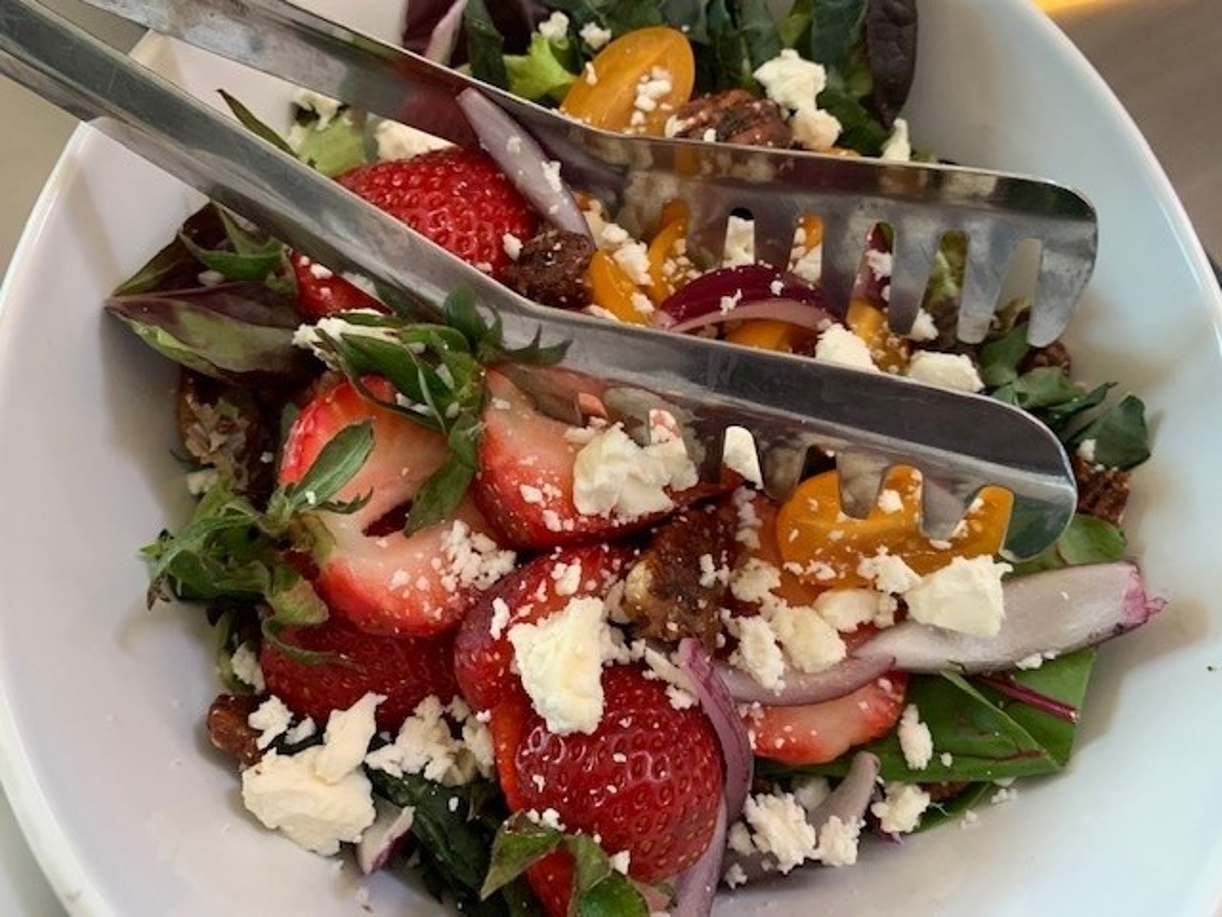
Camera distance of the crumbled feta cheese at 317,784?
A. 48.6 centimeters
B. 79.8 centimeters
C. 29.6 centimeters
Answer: C.
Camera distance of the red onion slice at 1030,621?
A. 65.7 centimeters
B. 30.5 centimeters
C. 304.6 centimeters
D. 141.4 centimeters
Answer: B.
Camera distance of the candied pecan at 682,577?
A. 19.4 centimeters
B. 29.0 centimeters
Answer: B.
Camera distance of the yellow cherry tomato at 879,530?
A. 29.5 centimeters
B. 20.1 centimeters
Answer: A.
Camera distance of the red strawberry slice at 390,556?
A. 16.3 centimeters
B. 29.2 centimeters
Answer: B.
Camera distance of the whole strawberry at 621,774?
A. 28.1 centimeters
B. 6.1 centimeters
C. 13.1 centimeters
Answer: A.
